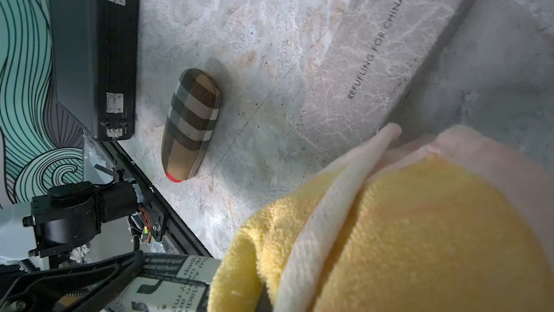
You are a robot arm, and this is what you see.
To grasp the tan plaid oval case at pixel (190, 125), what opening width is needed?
My estimate is 6.3 cm.

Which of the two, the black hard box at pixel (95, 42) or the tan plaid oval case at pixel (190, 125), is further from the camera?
The black hard box is farther.

